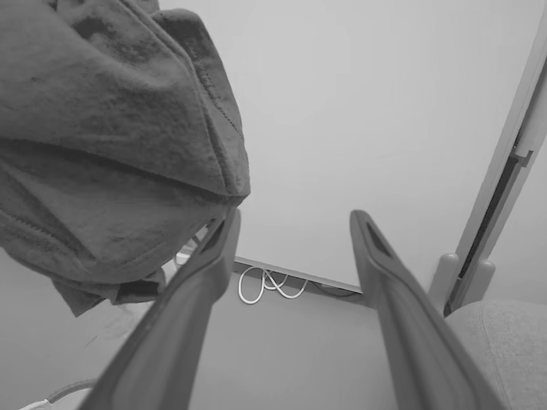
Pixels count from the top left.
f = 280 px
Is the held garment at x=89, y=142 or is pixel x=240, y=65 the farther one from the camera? pixel x=240, y=65
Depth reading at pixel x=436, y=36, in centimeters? approximately 47.2 cm
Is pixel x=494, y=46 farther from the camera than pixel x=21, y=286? no
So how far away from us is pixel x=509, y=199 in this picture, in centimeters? approximately 53.4 cm
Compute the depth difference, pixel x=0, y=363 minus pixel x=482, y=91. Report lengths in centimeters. approximately 11.5 cm
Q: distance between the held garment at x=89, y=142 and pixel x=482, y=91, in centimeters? approximately 62.1 cm
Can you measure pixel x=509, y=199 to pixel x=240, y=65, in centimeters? approximately 64.5 cm
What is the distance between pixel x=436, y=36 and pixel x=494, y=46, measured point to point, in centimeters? approximately 10.3 cm
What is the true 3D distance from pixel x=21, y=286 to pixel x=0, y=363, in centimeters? approximately 26.0 cm
